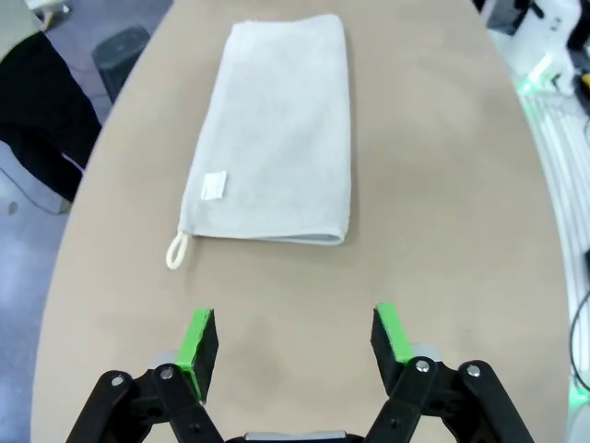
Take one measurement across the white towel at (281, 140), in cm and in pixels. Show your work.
Physical span ≈ 17.6 cm
Opposite edges: (197, 142), (349, 140)
Span in the image = √((349 − 197)² + (142 − 140)²) = 152 px
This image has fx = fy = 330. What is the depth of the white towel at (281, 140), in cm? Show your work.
Depth = focal length × physical span / span in the image = 330 × 17.6 / 152 = 38.2 cm
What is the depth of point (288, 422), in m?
0.261
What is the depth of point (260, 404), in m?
0.267
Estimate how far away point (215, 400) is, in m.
0.268
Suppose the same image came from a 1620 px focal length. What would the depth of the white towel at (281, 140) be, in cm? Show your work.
Depth = focal length × physical span / span in the image = 1620 × 17.6 / 152 = 187.6 cm
